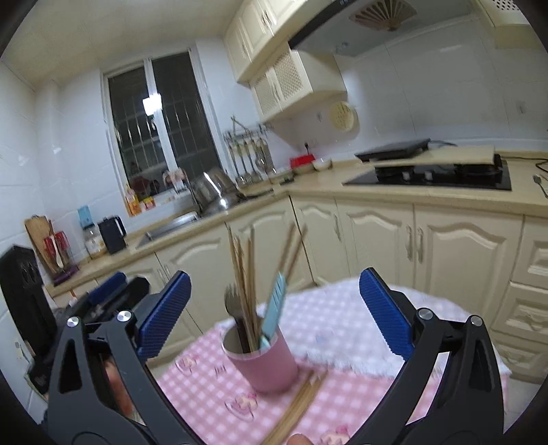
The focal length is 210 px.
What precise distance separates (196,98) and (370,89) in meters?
1.415

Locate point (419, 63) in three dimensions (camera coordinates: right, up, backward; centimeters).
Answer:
(76.3, 78.5, -72.2)

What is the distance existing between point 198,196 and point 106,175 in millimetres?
818

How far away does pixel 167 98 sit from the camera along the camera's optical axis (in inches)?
58.06

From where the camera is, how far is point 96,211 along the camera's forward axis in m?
1.190

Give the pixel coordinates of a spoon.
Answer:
(539, 183)

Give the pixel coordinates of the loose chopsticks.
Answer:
(298, 407)

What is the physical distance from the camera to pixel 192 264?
3.550ft

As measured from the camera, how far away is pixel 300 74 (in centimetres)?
112.7

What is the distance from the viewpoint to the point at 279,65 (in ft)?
4.070

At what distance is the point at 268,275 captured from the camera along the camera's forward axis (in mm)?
1305

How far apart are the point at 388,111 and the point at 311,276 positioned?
1.243 meters

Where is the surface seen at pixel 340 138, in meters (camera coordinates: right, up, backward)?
(0.491, 0.552, -1.507)

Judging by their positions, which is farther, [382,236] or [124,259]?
[124,259]

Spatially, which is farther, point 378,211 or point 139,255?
point 139,255

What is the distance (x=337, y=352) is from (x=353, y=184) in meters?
0.787

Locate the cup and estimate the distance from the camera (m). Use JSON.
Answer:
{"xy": [264, 363], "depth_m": 0.208}

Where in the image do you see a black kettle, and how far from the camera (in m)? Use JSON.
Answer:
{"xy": [111, 234], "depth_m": 1.044}

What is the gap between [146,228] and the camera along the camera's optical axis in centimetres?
142.2

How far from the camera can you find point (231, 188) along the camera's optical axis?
1.388m
